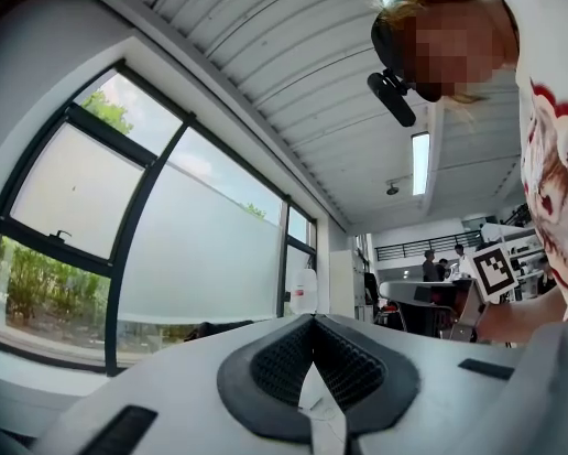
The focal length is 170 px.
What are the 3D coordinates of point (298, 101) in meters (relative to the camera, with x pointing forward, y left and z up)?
(1.573, -0.121, 1.373)

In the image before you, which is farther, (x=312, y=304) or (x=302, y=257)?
(x=302, y=257)

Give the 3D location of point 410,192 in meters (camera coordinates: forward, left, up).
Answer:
(2.766, -2.536, 0.743)

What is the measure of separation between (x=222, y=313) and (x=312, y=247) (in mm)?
2118

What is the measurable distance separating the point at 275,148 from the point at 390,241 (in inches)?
192.85

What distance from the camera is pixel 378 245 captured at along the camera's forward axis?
508.3 centimetres

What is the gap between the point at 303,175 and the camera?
8.075 feet

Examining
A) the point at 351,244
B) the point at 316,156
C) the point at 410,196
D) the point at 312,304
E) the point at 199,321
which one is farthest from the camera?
the point at 351,244

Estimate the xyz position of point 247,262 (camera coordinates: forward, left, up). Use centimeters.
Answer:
(190.1, 42.8, -40.3)

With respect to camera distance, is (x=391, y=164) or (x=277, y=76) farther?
(x=391, y=164)

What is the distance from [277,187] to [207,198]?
1.257 metres

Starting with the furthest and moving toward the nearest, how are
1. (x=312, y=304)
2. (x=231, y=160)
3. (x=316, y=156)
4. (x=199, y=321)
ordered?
1. (x=316, y=156)
2. (x=231, y=160)
3. (x=312, y=304)
4. (x=199, y=321)

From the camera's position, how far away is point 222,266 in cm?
163.5

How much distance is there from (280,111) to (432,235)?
5490 millimetres

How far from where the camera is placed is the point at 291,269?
2573mm

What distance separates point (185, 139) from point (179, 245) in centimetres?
102.3

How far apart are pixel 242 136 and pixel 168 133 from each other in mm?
755

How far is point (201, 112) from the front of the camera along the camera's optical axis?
1447mm

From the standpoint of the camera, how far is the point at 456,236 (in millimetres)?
3536

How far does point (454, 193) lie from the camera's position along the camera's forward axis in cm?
243.7

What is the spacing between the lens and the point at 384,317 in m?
3.228

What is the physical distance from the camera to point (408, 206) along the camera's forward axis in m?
3.277

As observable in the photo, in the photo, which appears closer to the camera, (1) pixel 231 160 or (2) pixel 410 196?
(1) pixel 231 160
